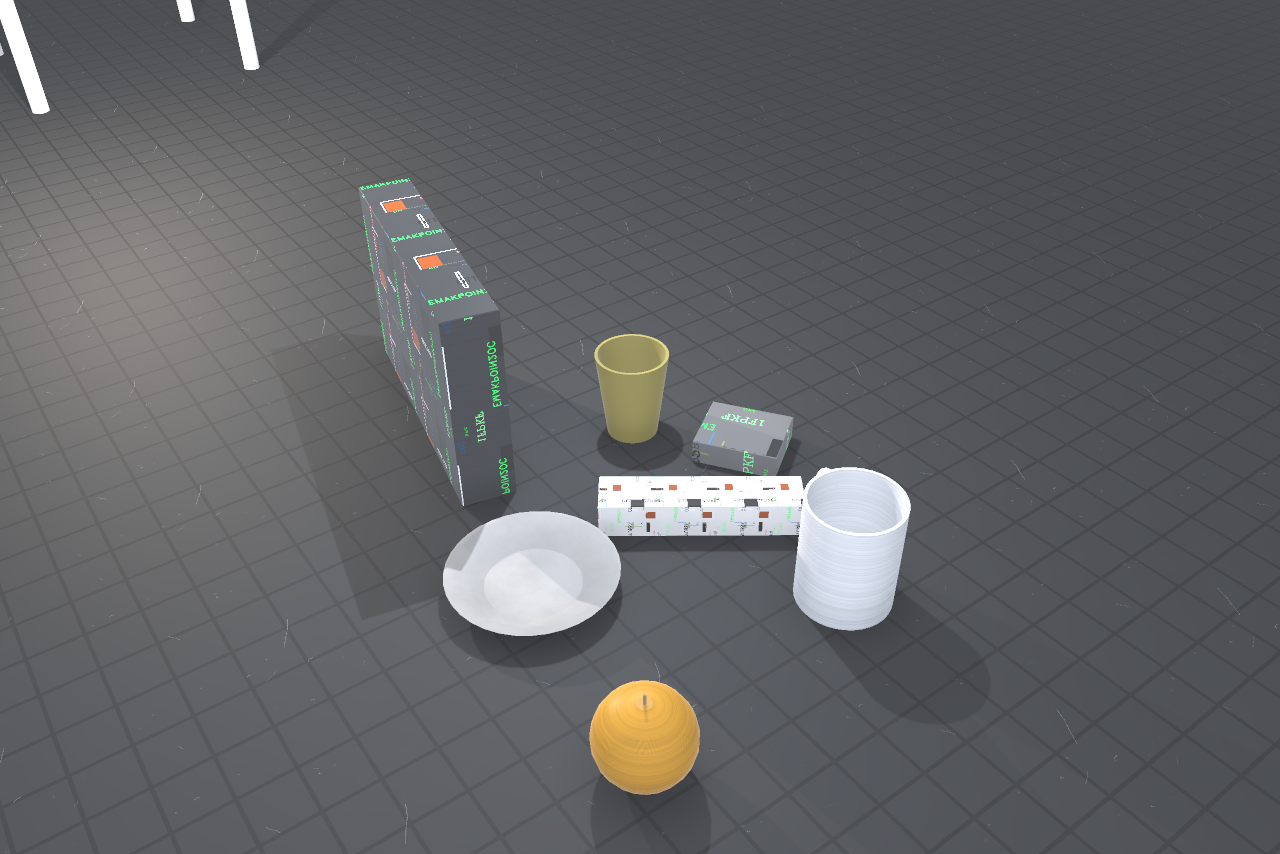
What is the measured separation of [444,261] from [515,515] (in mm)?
249

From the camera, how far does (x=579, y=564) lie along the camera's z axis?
99.8cm

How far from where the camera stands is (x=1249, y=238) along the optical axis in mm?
1518

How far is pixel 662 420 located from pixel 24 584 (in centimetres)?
62.8

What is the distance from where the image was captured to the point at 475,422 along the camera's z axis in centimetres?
102.1

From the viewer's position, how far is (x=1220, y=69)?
2073 millimetres

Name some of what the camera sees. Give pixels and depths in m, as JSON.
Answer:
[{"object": "cup", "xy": [632, 390], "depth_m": 1.100}, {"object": "box", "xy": [742, 439], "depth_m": 1.112}]

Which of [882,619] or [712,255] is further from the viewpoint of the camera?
[712,255]

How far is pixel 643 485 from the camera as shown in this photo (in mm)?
1037

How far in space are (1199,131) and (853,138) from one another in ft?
1.903

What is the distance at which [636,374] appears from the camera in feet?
3.563

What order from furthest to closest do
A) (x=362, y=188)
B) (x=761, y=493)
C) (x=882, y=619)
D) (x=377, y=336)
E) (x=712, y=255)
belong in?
(x=712, y=255)
(x=377, y=336)
(x=362, y=188)
(x=761, y=493)
(x=882, y=619)

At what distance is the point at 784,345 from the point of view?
130.3 centimetres

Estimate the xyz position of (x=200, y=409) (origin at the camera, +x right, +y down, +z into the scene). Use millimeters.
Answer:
(-482, -19, 1203)

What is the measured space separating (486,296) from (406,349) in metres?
0.198

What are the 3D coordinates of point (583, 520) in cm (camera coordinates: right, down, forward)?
(-5.3, 8.7, 102.3)

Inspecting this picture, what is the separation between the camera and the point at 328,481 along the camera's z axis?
1.103 meters

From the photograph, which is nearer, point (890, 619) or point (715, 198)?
point (890, 619)
